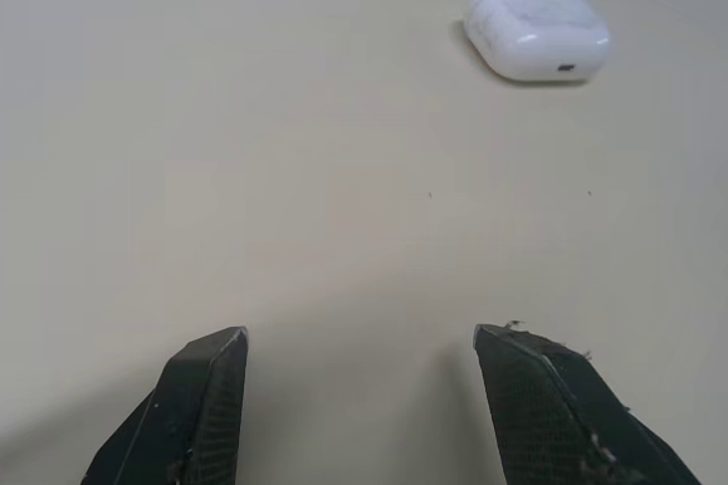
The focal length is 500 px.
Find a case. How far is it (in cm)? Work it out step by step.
Location: (538, 35)
Opposite edges: (469, 41), (610, 41)
Span in the image = 610 - 469 = 141 px
Actual span: about 5.3 cm
Depth = focal length * actual span / span in the image = 500 * 5.3 / 141 = 18.8 cm
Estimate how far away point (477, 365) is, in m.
0.115
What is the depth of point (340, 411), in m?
0.104
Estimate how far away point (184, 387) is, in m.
0.071
